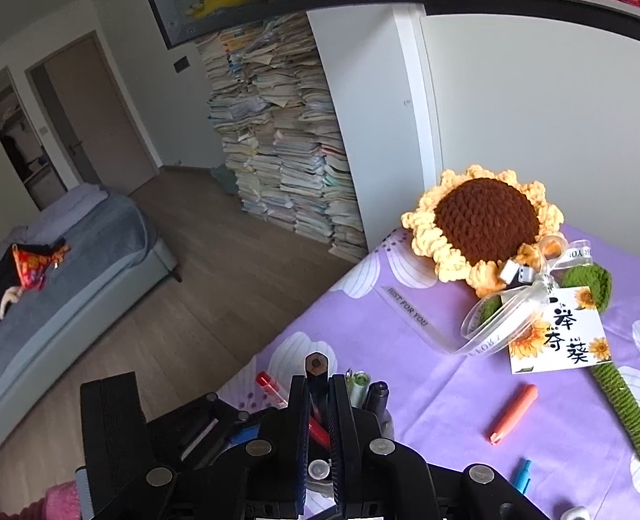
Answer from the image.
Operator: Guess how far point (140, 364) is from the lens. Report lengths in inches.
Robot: 43.3 in
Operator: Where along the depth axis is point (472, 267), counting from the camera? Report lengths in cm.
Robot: 33.1 cm
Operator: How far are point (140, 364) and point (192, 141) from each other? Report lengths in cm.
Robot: 203.6 cm
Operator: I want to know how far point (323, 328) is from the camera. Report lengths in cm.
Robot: 35.5 cm
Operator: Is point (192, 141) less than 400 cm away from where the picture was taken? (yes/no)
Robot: Yes
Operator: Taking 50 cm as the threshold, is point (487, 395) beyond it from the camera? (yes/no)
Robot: No
